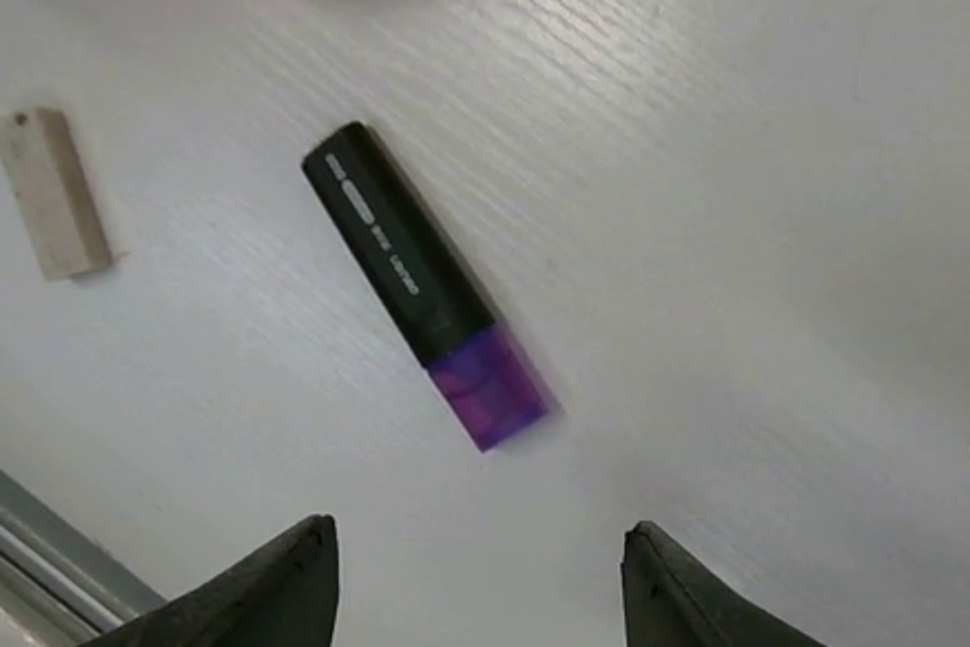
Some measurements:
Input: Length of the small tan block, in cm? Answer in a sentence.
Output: The longest side of the small tan block is approximately 5 cm.
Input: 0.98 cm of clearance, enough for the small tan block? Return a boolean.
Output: false
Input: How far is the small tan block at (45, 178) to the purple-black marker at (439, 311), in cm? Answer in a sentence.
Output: Taking depth into account, the small tan block at (45, 178) and the purple-black marker at (439, 311) are 14 cm apart.
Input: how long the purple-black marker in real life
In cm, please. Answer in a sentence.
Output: Measured end to end, the purple-black marker is approximately 10 cm.
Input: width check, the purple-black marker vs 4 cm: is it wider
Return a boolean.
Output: false
